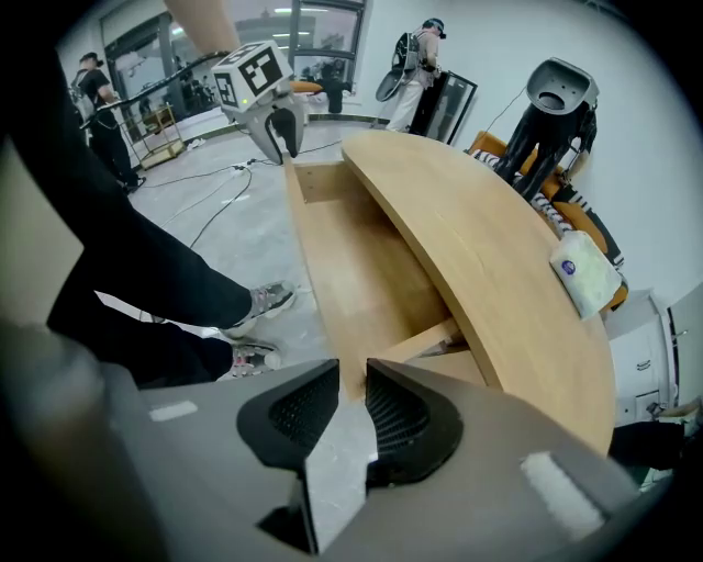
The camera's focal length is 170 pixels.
Question: Tell me: the spot at (x=466, y=201) or the spot at (x=322, y=346), which is nearer the camera?
Answer: the spot at (x=466, y=201)

Question: distance from the spot at (x=481, y=181) to the spot at (x=345, y=335)?
Answer: 16.9 in

Question: What is the distance between the camera and the spot at (x=233, y=268)?
Answer: 23.0 in

Question: Where along the depth axis is the spot at (x=350, y=165), counting from the camera?
Answer: 9.1 in

Question: Camera-wise, the spot at (x=345, y=335) or the spot at (x=481, y=181), which is closer?
Answer: the spot at (x=345, y=335)

